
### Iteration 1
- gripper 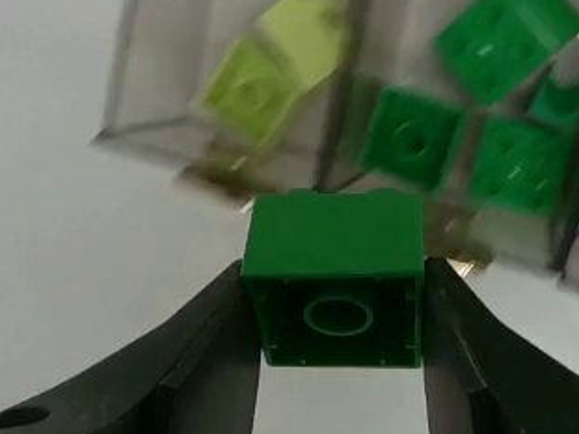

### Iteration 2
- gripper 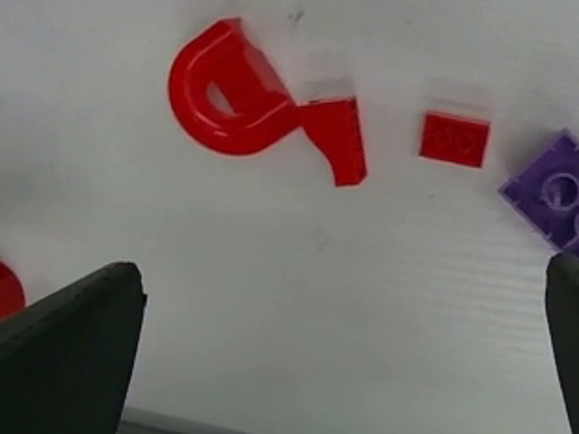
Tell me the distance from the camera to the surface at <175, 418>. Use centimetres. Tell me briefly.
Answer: It's 34.4 centimetres away.
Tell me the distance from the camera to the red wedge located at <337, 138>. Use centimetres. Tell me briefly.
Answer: Roughly 26.8 centimetres from the viewpoint.
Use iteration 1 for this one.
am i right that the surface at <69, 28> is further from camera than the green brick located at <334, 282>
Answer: Yes
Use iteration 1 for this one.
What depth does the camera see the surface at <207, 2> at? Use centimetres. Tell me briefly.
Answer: About 30.2 centimetres.
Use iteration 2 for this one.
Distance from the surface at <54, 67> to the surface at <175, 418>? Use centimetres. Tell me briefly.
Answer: Looks like 16.2 centimetres.
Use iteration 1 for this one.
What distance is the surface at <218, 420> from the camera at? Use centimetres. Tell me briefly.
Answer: It's roughly 10.5 centimetres from the lens.
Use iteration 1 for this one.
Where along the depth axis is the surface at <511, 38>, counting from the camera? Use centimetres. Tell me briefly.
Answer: Close to 24.4 centimetres.
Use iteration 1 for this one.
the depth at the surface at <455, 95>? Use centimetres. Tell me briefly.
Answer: It's roughly 27.4 centimetres from the lens.
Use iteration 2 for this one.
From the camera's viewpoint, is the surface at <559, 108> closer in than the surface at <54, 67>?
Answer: Yes
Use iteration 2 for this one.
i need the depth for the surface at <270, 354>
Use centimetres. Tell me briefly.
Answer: The camera is 31.9 centimetres from the surface at <270, 354>.
